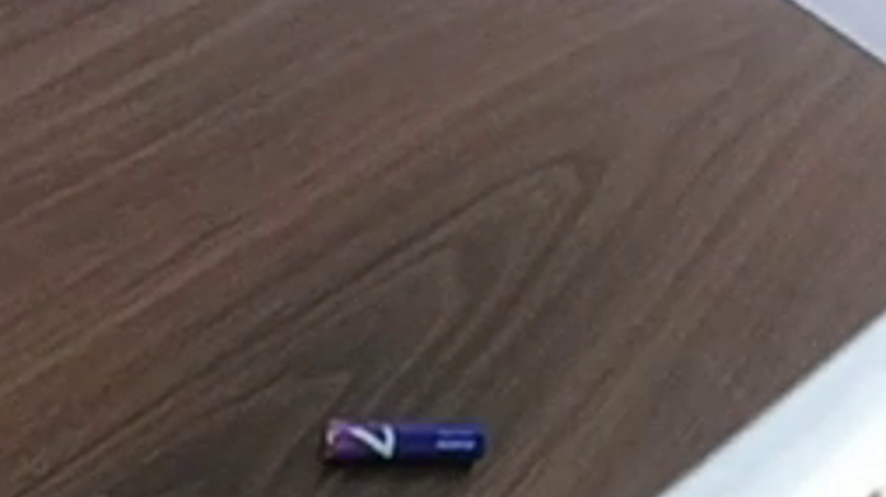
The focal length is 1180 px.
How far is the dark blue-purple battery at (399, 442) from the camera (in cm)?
31.3
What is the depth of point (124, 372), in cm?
28.1
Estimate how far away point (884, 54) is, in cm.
65.4
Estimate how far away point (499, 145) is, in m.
0.421
